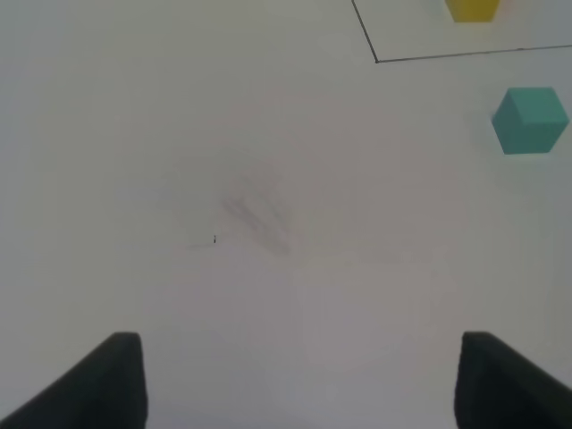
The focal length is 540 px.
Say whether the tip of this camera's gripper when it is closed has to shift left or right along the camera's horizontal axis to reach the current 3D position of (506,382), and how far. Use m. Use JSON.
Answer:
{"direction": "right", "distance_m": 0.035}

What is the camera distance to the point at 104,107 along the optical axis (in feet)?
1.560

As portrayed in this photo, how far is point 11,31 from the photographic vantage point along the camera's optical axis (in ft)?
1.721

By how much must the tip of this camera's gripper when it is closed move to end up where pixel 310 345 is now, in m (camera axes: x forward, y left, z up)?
(0.241, -0.010, -0.056)

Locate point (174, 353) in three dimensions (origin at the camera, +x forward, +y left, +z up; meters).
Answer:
(0.355, 0.076, -0.088)

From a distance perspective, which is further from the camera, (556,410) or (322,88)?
(322,88)

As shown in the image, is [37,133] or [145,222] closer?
[145,222]

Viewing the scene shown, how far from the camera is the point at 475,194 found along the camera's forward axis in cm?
44.7

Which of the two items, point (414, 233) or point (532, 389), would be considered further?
point (414, 233)

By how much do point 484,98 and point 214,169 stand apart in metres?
0.264

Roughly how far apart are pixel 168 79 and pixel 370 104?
18.7 centimetres

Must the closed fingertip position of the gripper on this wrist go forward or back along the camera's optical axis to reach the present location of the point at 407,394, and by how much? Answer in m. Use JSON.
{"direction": "forward", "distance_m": 0.226}

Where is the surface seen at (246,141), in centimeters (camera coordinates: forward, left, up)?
(46.4, 3.8, 6.5)

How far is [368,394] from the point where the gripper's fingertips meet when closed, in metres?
0.244

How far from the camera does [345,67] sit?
20.72 inches

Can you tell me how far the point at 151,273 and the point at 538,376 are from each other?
323mm

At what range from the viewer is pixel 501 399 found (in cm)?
9.1

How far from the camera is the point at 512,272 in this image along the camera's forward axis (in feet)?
1.334

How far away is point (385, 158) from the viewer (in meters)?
0.463

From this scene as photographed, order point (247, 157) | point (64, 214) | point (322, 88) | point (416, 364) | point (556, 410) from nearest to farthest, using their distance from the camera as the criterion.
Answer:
point (556, 410) < point (416, 364) < point (64, 214) < point (247, 157) < point (322, 88)

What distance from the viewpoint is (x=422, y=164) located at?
463 mm

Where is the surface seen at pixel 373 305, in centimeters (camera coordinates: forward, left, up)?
(38.4, -5.8, -6.2)

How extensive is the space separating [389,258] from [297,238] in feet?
0.233

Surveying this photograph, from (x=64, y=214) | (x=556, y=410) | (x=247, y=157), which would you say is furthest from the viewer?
(x=247, y=157)

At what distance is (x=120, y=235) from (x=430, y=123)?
284 mm

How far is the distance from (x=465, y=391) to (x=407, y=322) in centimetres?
28.4

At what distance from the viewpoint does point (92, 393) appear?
92mm
